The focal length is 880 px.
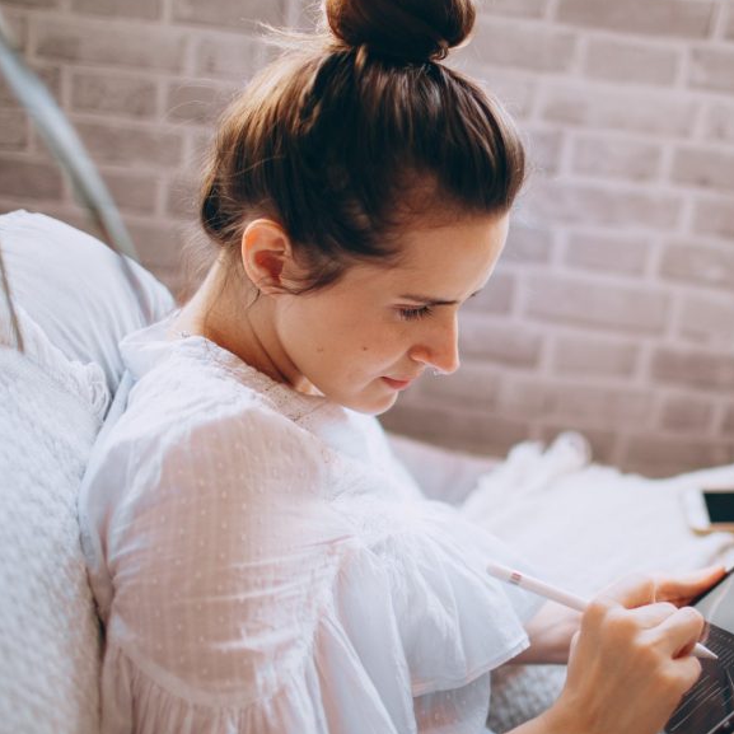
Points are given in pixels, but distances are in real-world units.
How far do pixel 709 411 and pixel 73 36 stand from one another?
1.43 m

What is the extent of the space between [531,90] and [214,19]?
0.59 metres

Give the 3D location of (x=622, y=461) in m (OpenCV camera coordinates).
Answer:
(0.54, 0.20, 1.85)

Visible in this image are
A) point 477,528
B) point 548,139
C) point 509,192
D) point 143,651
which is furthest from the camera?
point 548,139

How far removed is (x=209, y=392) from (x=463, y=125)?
31 cm

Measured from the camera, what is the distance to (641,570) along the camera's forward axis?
112 cm

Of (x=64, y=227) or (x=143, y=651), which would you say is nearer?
(x=143, y=651)

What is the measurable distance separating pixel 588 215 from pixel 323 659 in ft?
3.94

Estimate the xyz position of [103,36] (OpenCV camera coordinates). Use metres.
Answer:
(-0.48, -0.60, 1.61)

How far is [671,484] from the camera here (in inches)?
54.1

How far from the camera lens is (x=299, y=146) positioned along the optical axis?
2.44 ft

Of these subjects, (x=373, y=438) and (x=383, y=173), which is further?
(x=373, y=438)

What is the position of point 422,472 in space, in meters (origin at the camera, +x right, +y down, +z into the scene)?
(0.10, 0.18, 1.50)

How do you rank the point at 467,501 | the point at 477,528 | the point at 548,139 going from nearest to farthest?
the point at 477,528, the point at 467,501, the point at 548,139

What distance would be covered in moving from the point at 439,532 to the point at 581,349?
99cm

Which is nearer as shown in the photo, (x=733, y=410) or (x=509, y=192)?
(x=509, y=192)

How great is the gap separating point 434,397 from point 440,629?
3.45ft

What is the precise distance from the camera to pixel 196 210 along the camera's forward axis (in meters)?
0.93

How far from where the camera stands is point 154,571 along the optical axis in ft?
2.12

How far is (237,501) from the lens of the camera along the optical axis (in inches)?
26.4

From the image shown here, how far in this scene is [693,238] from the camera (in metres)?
1.69

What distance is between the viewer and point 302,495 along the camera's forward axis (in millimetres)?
735

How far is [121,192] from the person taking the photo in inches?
67.2
